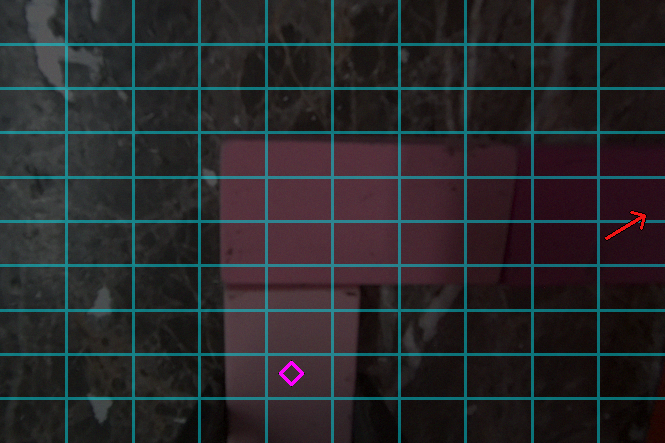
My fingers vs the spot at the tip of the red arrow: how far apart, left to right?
3.0 inches right, roughly.
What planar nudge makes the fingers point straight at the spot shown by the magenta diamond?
I'd say 0.0 inches right and 0.6 inches up.
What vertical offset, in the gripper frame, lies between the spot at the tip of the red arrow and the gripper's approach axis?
Target offset 1.9 inches up.
